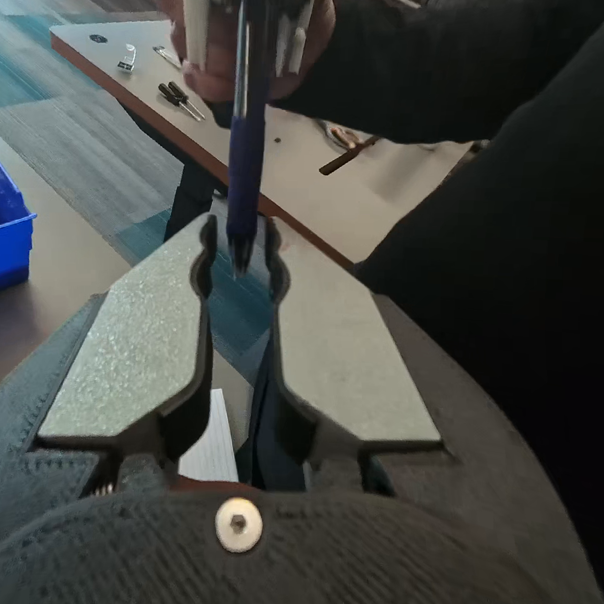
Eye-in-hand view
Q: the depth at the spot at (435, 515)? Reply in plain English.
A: Relative to the camera, the spot at (435, 515) sits at a depth of 0.062m.
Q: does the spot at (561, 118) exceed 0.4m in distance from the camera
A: no
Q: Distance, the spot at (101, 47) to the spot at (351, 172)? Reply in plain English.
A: A string stretched from the spot at (101, 47) to the spot at (351, 172) would measure 0.553m.
